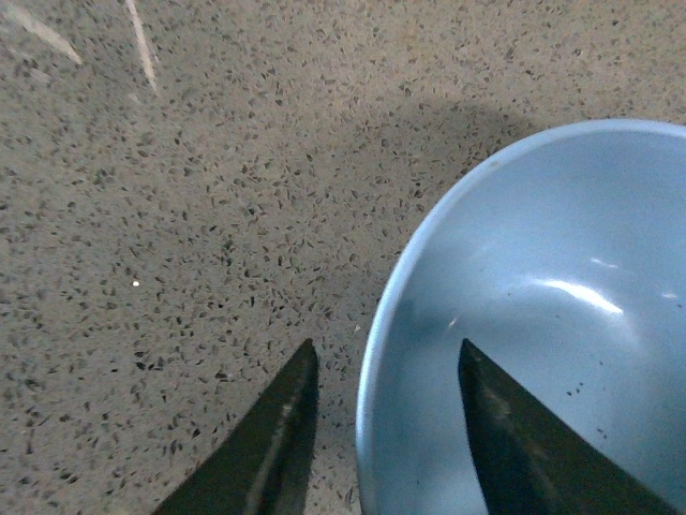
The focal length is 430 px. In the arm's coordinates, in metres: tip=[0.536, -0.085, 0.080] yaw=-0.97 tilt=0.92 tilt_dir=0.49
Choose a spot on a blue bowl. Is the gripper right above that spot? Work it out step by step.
Blue bowl: at (549, 260)
Spot straight below the gripper: (356, 370)
Gap right in the picture ≈ 0.054 m
Gap up in the picture ≈ 0.031 m
Picture right, in the arm's axes = (cos(yaw), sin(yaw)) = (cos(-0.97), sin(-0.97)) = (0.565, -0.825)
Picture up, in the arm's axes = (-sin(yaw), cos(yaw)) = (0.825, 0.565)
Move = gap right × picture right + gap up × picture up = 0.054 × (0.565, -0.825) + 0.031 × (0.825, 0.565) = (0.056, -0.027) m
Goal = tip + move = (0.536, -0.085) + (0.056, -0.027) = (0.592, -0.112) m
Distance to move = √(0.056² + (-0.027)²) = 0.062 m
Lined up (within 0.02 m)? 0.062 ≥ 0.02, so no
